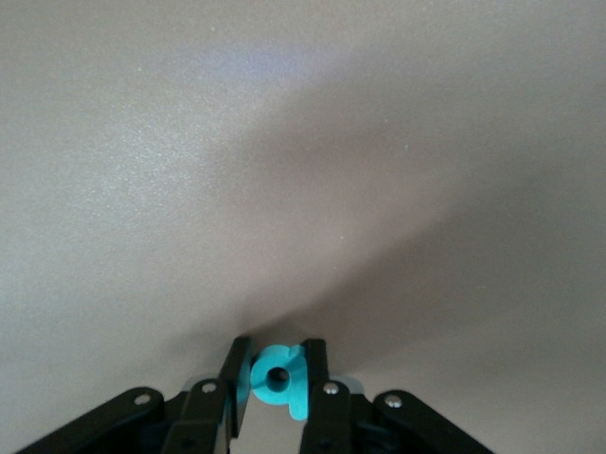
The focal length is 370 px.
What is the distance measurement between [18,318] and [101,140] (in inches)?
3.43

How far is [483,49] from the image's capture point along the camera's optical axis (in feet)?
0.429

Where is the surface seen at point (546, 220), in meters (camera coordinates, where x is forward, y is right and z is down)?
(0.143, 0.095, -0.003)

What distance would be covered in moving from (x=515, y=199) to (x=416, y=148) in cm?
4.4

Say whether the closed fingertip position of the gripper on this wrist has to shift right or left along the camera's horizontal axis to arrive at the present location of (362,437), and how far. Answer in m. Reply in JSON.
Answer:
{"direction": "right", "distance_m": 0.027}

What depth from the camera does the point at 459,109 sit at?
0.135m

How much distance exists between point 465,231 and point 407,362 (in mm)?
61

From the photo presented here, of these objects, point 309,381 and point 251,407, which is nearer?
point 309,381

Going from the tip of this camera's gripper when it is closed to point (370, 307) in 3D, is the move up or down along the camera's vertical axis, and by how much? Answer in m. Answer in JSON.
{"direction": "up", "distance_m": 0.027}

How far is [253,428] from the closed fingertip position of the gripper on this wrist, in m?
0.034

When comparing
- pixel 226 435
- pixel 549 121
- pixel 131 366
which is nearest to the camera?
pixel 226 435

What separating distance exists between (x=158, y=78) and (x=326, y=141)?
0.218ft

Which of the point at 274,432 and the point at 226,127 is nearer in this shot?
the point at 226,127

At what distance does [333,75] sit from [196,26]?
0.172ft

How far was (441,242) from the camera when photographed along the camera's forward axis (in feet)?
0.477

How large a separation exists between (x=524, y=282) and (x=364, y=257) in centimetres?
6.6

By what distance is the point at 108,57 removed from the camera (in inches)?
5.27

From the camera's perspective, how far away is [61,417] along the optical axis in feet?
0.544

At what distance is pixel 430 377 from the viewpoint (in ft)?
0.517

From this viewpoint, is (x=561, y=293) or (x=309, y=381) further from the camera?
(x=561, y=293)

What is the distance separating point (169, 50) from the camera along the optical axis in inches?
5.24

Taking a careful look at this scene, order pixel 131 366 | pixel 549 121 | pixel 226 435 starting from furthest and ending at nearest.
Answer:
pixel 131 366 → pixel 549 121 → pixel 226 435

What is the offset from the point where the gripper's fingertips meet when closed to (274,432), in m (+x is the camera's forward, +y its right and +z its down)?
(0.001, -0.003, 0.033)

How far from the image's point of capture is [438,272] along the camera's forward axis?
5.83 inches

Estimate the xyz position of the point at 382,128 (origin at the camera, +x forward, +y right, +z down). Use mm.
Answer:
(137, 29, -38)

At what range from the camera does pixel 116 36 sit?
5.21 inches

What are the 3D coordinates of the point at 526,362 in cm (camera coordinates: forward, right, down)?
(15.5, 9.5, 5.8)
